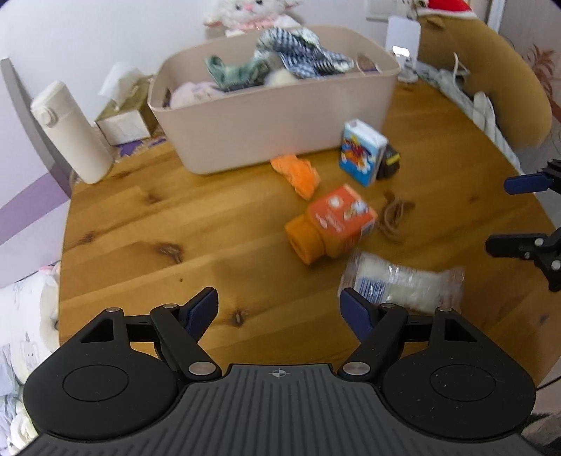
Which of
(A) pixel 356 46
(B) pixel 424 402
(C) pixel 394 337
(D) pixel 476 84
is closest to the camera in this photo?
(B) pixel 424 402

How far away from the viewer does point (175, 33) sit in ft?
1.256

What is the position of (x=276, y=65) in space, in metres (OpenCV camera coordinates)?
(-0.004, -0.212, 0.291)

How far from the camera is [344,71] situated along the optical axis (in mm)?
273

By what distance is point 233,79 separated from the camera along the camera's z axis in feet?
0.916

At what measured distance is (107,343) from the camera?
6.2 centimetres

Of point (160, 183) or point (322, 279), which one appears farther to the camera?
point (160, 183)

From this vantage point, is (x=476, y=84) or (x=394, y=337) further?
(x=476, y=84)

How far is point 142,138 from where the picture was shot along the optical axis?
39.5 centimetres

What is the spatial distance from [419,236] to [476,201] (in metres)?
0.122

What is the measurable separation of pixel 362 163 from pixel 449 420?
278 millimetres

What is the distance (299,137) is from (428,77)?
1.561ft

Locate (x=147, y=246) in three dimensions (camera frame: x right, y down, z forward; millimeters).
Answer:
(-160, 20, 289)

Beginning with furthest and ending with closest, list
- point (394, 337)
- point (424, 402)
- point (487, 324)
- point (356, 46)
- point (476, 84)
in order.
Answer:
1. point (476, 84)
2. point (356, 46)
3. point (487, 324)
4. point (394, 337)
5. point (424, 402)

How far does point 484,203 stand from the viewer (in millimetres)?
283

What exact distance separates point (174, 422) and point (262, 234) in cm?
24.7

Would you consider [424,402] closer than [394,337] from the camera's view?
Yes

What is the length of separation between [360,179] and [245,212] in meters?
0.143

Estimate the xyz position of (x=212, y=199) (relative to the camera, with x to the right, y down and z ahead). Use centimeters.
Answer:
(-8.3, -3.7, 31.3)

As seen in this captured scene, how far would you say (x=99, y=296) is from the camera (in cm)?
25.9

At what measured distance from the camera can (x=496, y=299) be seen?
0.715ft

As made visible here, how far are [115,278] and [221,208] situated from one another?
0.524 feet

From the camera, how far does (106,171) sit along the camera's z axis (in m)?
0.360
